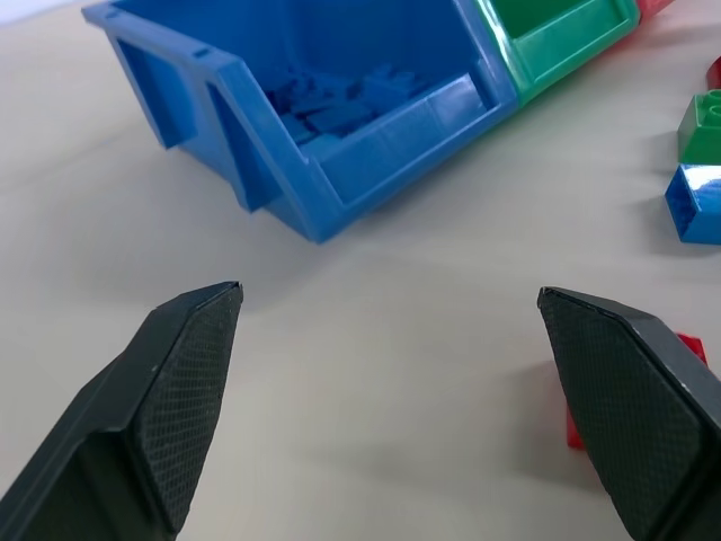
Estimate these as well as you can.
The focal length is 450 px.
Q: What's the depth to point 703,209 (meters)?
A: It's 0.166 meters away.
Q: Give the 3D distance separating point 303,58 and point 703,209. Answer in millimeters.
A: Close to 237 millimeters.
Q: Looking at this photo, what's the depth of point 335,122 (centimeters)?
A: It's about 24.2 centimeters away.
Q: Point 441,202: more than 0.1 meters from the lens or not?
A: Yes
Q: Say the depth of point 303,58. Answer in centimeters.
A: Roughly 28.9 centimeters.
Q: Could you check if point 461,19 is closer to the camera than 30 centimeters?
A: Yes
